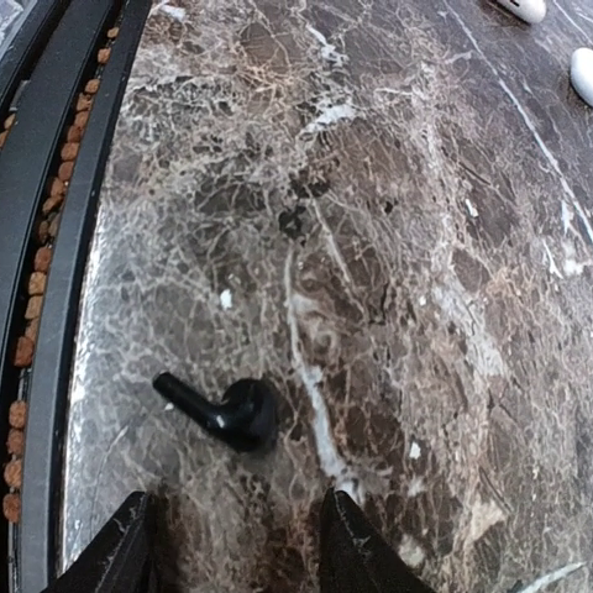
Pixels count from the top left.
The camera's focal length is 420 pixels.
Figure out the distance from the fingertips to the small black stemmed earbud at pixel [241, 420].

2.3 centimetres

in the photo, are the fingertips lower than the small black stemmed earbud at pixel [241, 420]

yes

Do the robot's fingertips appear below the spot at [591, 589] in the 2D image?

no

